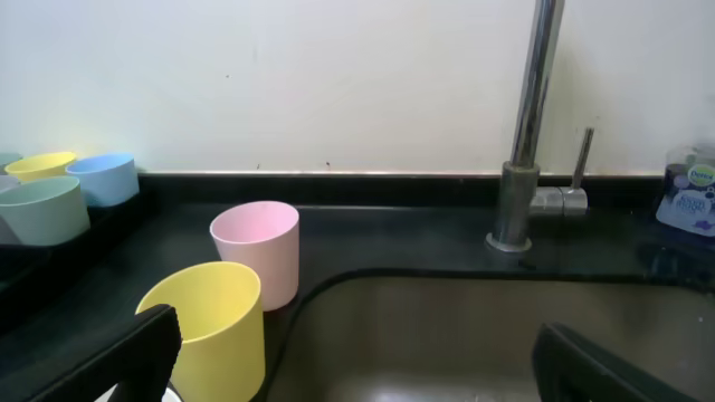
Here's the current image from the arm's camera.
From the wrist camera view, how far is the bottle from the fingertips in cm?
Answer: Estimated at 41.1 centimeters.
